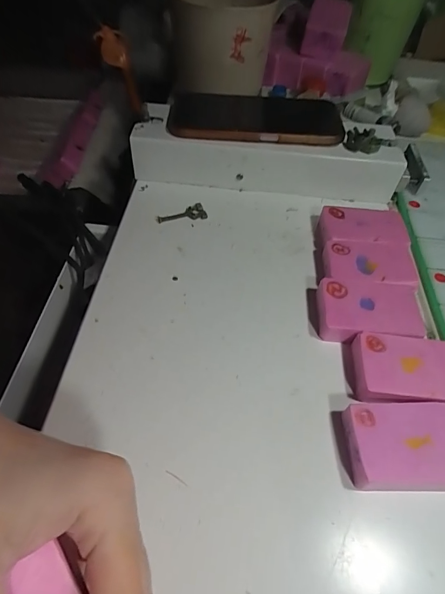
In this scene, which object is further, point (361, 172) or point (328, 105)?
point (328, 105)

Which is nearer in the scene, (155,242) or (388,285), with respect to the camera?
(388,285)

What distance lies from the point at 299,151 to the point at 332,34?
0.198m

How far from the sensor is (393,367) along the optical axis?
24.0 centimetres

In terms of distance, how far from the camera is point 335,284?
279 millimetres

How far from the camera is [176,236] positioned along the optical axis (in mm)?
328

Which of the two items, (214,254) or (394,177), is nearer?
(214,254)

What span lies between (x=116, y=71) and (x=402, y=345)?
0.687 metres

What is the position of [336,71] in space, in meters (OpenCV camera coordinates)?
(0.141, -0.279, 0.461)

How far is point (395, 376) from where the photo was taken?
0.776 feet

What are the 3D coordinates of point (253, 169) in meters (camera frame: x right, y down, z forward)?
(0.029, -0.121, 0.356)

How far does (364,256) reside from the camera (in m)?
0.302

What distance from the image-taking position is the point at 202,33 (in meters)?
0.409

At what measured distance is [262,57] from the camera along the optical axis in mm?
403

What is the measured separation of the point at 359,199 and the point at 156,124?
0.703ft

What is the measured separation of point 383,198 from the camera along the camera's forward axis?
0.373 m

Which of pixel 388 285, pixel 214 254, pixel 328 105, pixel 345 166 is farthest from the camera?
pixel 328 105

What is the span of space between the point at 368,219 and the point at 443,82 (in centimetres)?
40.6

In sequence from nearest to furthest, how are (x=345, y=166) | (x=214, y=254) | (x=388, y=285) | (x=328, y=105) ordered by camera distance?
(x=388, y=285), (x=214, y=254), (x=345, y=166), (x=328, y=105)

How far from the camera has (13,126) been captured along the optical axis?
2.063 feet

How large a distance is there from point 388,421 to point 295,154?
24.3 cm

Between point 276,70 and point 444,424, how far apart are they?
0.436 m

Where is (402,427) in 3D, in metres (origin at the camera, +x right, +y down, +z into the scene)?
(0.104, 0.075, 0.216)
